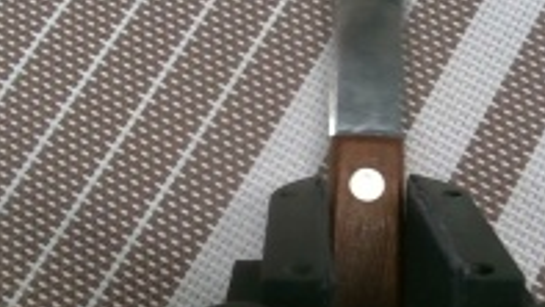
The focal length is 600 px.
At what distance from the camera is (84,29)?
0.125 m

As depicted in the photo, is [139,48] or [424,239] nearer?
[424,239]

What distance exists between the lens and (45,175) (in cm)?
11.8

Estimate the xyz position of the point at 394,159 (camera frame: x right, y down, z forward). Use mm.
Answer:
(19, 1, 91)

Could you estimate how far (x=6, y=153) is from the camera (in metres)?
0.119

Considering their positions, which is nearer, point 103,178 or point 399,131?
point 399,131

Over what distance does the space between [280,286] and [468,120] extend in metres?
0.063

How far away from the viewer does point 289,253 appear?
0.074m

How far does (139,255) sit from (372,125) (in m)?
0.051

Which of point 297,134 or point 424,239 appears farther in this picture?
point 297,134

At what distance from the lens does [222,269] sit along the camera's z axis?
11.1 centimetres

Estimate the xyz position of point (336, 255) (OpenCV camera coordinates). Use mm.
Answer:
(9, 15, 87)

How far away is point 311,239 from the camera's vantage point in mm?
77

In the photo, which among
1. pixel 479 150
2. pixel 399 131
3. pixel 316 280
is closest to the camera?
pixel 316 280

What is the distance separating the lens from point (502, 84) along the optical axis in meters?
0.116

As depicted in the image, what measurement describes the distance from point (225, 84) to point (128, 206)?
30mm

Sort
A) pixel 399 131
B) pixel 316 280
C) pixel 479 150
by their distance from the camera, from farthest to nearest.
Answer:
pixel 479 150, pixel 399 131, pixel 316 280

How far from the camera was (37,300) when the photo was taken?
11.2cm

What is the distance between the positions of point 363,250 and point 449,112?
0.042 meters

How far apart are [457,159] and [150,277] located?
2.44 inches

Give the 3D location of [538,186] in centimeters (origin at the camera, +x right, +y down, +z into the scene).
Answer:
(5.0, 0.6, 11.1)

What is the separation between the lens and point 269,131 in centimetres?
11.7

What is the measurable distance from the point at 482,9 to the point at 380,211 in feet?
0.184
